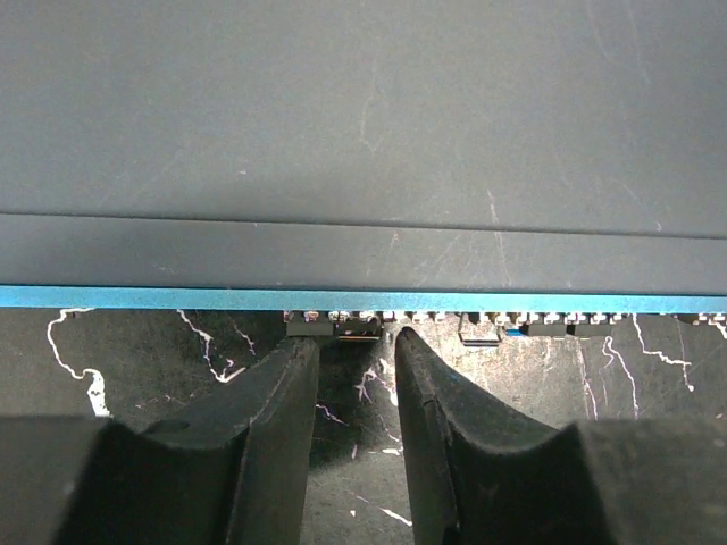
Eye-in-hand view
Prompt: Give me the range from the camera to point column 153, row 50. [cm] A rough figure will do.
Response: 11 centimetres

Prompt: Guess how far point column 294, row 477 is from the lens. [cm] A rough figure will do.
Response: 12 centimetres

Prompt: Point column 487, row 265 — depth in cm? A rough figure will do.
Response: 12 centimetres

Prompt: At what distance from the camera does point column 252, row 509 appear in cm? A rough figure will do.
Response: 7 centimetres

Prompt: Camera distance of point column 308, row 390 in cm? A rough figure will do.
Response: 14 centimetres

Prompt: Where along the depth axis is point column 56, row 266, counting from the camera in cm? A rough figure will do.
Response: 11 centimetres

